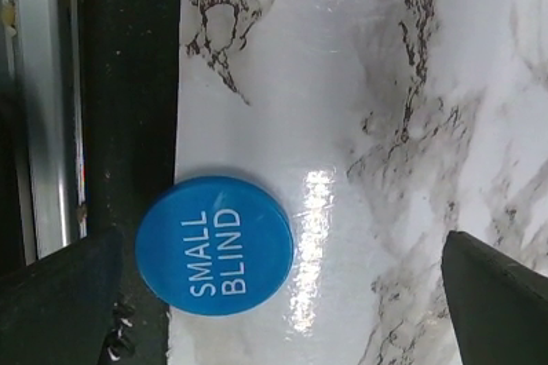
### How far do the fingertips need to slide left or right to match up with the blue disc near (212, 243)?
Best guess: 22 millimeters to the left.

